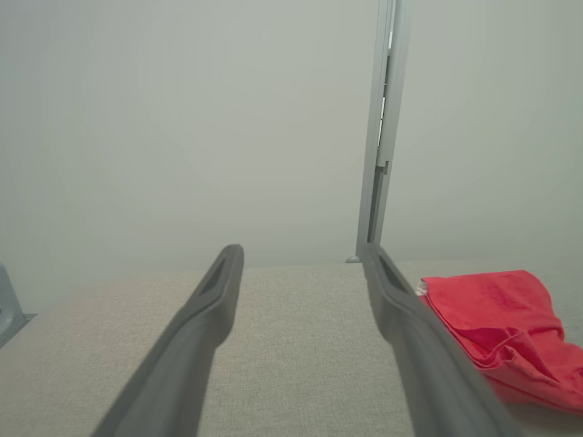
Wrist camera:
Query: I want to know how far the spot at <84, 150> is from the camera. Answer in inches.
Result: 24.5 in
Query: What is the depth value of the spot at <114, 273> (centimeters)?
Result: 75.1 cm
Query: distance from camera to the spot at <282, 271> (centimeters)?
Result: 47.0 cm
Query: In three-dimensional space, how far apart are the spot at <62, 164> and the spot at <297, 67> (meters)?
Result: 0.521 m
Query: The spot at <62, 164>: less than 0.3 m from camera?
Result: no
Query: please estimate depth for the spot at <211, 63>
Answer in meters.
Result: 0.590 m
